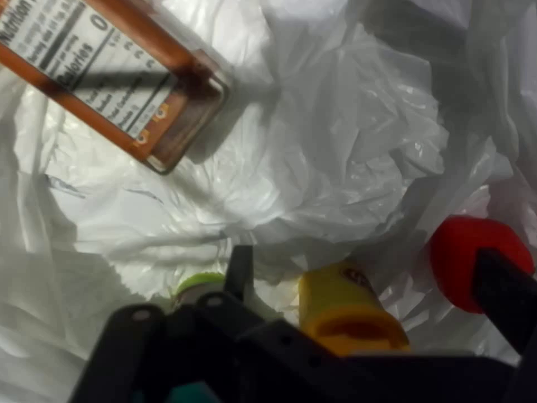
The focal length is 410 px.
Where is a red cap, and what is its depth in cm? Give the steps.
Pixel: (465, 234)
Edges: (438, 285), (511, 230)
Span in pixels = √((511 - 438)² + (285 - 230)²) = 91 px
Real span ≈ 4.2 cm
Distance from the camera = focal length · real span / span in pixels = 410 · 4.2 / 91 = 18.9 cm
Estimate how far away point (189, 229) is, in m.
0.197
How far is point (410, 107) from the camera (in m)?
0.180
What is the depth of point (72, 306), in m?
0.200
